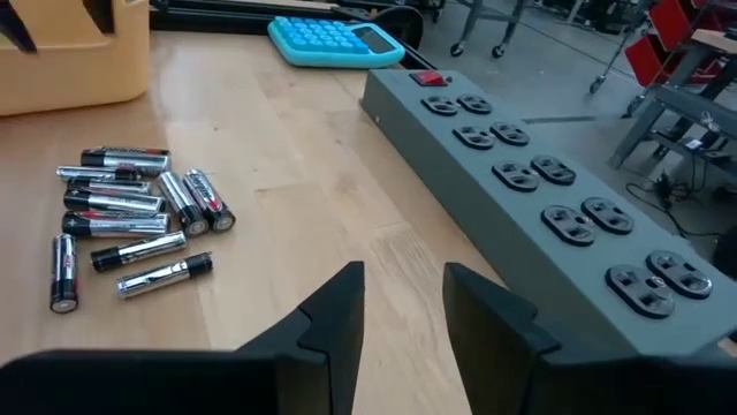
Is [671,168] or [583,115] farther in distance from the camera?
[583,115]

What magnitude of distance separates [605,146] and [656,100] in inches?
16.93

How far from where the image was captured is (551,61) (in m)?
3.677

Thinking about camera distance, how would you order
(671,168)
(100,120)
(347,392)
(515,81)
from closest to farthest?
1. (347,392)
2. (100,120)
3. (671,168)
4. (515,81)

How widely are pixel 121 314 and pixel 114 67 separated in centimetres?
19.6

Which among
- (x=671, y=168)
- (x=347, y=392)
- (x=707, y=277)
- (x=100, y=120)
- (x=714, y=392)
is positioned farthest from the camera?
(x=671, y=168)

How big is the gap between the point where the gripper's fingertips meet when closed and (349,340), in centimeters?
3.9

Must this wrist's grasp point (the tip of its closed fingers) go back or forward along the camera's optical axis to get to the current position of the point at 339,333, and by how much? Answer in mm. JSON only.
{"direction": "back", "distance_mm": 46}

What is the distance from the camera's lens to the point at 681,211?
1.956 metres

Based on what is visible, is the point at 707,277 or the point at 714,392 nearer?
the point at 714,392

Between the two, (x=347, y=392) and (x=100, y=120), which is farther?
(x=100, y=120)

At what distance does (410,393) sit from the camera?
17.2 cm

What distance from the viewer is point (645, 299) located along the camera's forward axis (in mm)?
189

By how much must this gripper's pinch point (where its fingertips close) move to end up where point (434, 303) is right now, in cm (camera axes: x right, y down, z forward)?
(2.6, 3.5, 10.4)

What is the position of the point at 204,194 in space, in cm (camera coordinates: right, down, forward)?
(-10.0, -0.9, 22.4)

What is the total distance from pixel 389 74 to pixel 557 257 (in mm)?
230

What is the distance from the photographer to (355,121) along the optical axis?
1.171 ft

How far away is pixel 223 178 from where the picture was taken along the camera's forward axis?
0.845 ft

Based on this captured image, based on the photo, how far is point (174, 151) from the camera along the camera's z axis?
0.878 feet

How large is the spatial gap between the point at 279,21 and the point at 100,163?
11.87 inches

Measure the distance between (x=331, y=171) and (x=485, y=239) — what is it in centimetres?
12.4

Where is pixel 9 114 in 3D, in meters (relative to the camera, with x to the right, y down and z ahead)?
(-0.246, -0.065, 0.253)

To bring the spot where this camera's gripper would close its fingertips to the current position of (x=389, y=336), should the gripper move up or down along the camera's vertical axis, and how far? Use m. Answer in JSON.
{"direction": "down", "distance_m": 0.046}

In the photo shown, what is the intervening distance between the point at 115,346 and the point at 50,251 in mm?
70

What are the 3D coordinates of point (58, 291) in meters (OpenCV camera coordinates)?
(-0.140, 0.037, 0.166)

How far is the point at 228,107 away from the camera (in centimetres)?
32.8

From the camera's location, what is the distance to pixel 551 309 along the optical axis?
0.673 ft
